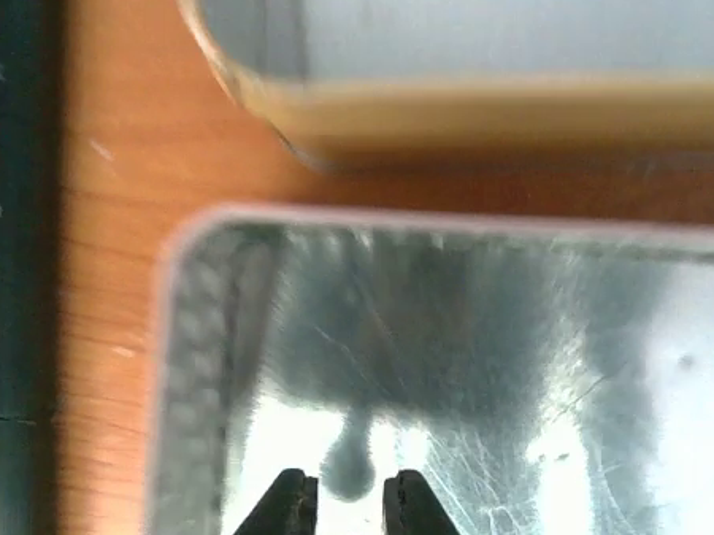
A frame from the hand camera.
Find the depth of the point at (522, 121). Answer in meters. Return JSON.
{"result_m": 0.104}
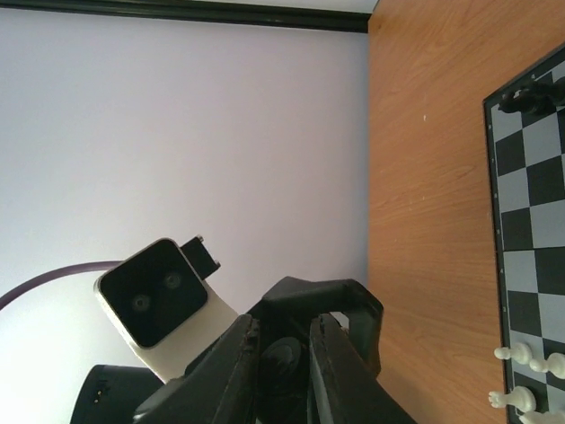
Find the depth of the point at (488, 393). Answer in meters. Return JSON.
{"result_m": 0.329}
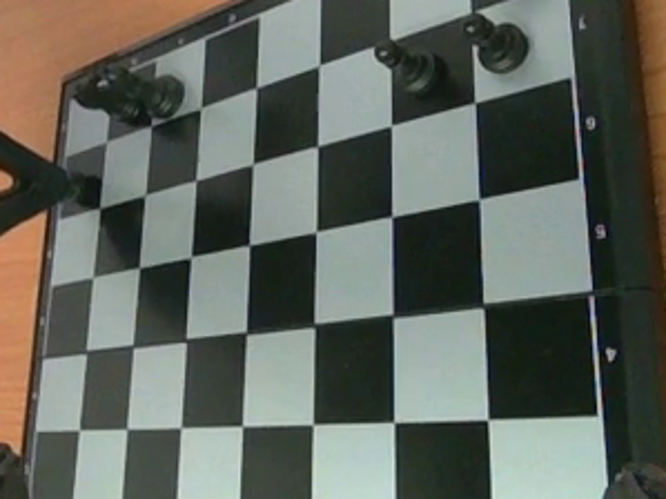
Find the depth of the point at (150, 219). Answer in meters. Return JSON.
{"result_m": 0.362}
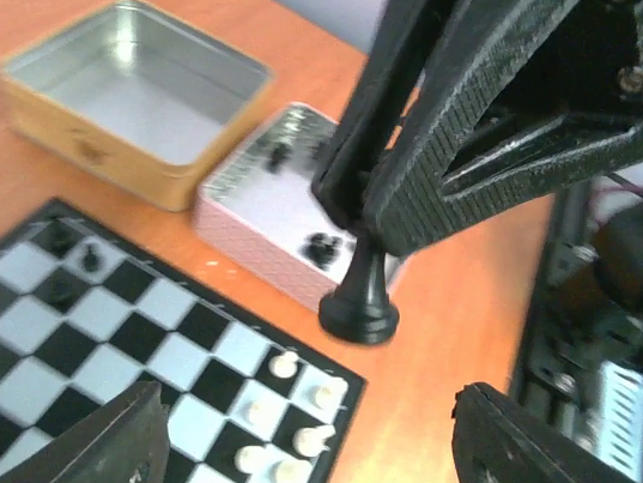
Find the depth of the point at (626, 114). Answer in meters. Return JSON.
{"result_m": 0.103}
